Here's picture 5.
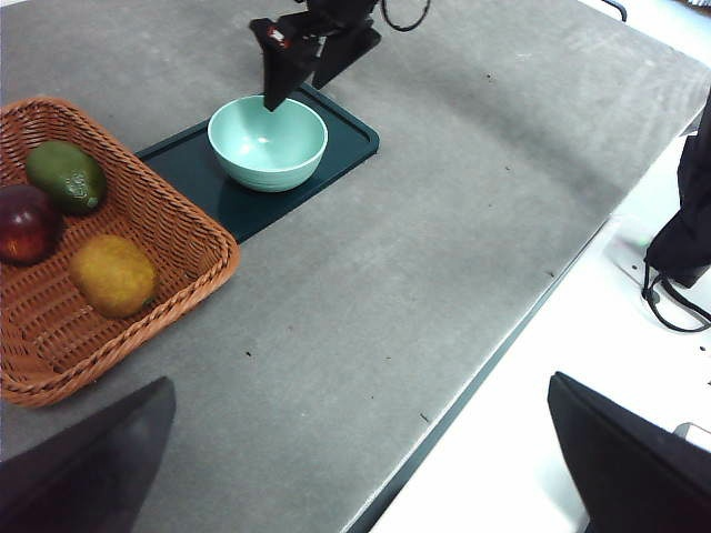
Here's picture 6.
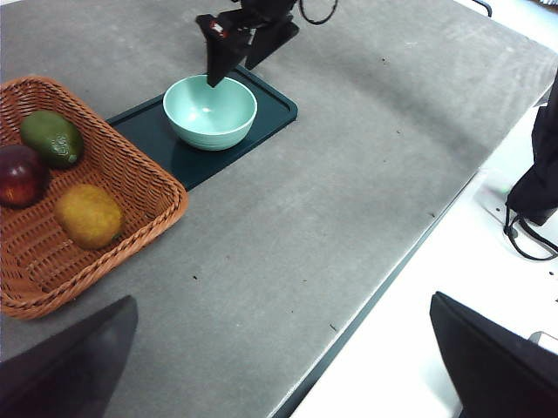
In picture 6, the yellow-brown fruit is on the left.
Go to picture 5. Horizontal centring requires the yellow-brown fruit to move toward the right.
